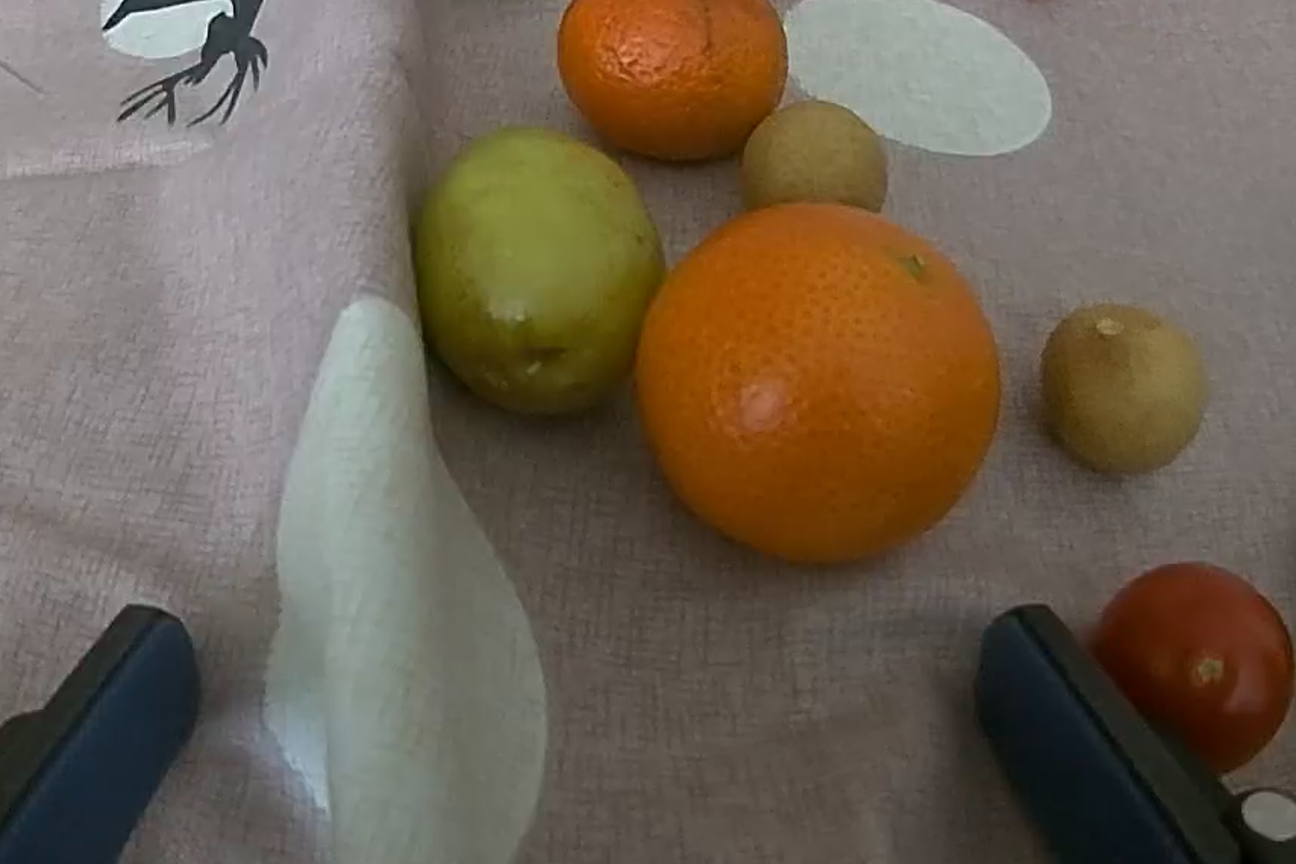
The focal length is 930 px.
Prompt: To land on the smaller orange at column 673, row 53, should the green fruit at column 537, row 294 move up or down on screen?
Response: Up.

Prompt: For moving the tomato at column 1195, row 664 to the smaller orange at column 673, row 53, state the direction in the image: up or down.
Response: Up.

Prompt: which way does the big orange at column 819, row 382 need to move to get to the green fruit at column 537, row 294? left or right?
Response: Left.

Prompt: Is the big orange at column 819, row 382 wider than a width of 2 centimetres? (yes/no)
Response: Yes.

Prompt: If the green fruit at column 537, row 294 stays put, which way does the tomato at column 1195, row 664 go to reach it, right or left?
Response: Left.

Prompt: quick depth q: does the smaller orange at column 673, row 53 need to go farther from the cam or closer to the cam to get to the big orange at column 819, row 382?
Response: Closer.

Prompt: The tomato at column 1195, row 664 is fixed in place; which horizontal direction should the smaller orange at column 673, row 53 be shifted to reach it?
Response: Right.

